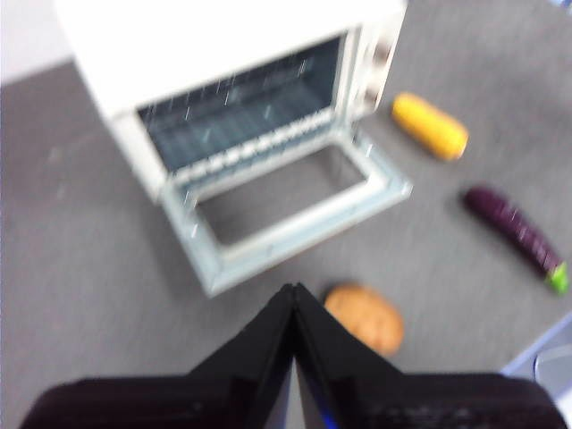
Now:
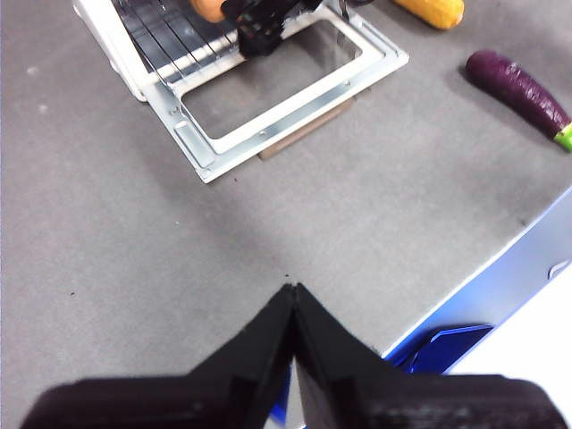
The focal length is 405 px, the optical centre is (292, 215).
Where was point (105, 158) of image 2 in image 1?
[115, 250]
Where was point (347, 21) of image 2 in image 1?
[356, 147]
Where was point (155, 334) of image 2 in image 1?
out of view
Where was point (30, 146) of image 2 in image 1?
[44, 229]
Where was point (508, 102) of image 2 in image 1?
[501, 237]
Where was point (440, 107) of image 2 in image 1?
[437, 234]
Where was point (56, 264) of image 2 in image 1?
[53, 357]
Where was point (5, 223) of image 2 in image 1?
[9, 307]
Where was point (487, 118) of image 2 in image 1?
[481, 250]
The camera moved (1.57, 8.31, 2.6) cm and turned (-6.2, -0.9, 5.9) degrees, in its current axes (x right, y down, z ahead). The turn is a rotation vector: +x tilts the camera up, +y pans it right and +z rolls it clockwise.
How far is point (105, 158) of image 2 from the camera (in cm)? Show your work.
Match in image 1: (115, 250)
Lens distortion: small
Corrected for the turn = (115, 250) rotated by (6.2, 0.9, -5.9) degrees = (126, 224)
Disparity in y = 224 − 158 = 66 px
Pixels from centre = 224 − 215 = 9 px
Depth = (focal length × move down − pixels from centre × move ahead) ÷ disparity = (405 × 8.31 − 9 × 2.6) ÷ 66 = (3365.55 − 23.4) ÷ 66 = 3342.15 ÷ 66 = 50.6 cm
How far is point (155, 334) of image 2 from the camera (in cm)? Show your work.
Match in image 1: out of view, so can't triangulate
Depth by eye ≈ 42.7 cm
